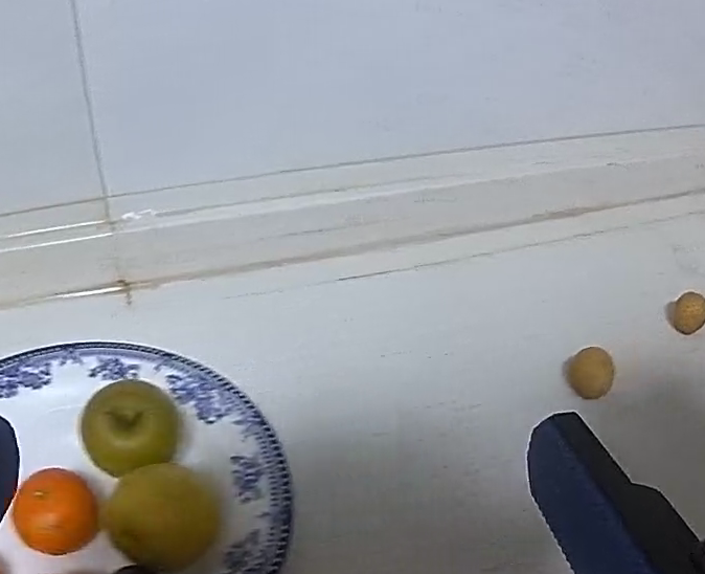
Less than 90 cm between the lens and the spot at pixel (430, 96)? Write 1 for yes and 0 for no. 1
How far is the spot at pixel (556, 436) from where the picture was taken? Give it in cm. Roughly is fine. 11 cm, roughly.
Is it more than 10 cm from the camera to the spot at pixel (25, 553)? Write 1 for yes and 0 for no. 1
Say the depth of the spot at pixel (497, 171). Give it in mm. Estimated at 477 mm.
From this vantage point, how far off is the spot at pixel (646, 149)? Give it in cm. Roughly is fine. The depth is 52 cm.
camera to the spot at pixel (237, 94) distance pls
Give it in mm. That's 385 mm.
